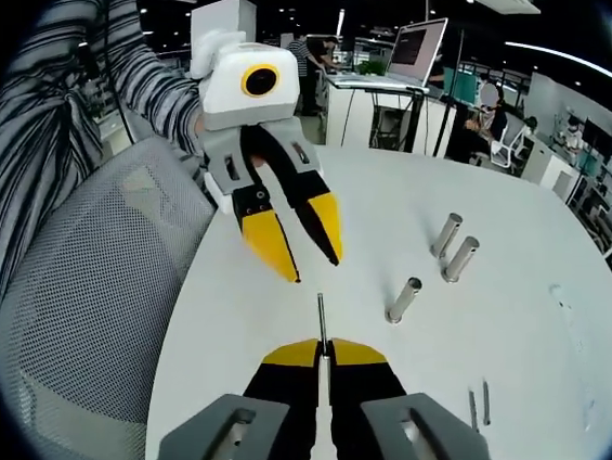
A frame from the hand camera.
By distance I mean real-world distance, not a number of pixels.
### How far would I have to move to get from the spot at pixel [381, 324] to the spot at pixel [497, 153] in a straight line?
Around 2543 mm

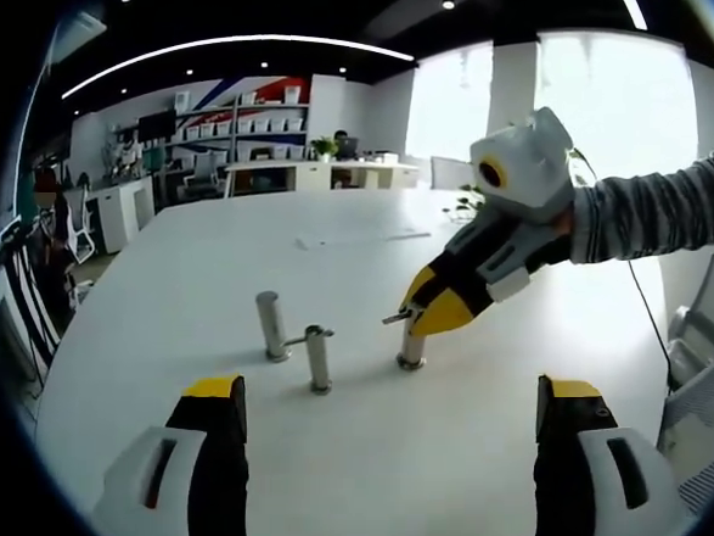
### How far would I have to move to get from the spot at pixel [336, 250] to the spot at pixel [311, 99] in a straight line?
Around 5430 mm

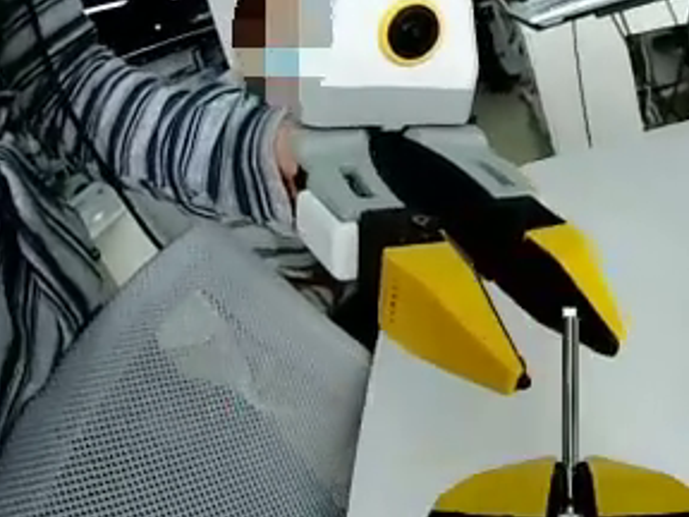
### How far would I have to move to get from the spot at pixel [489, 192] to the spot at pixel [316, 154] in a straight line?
Around 65 mm

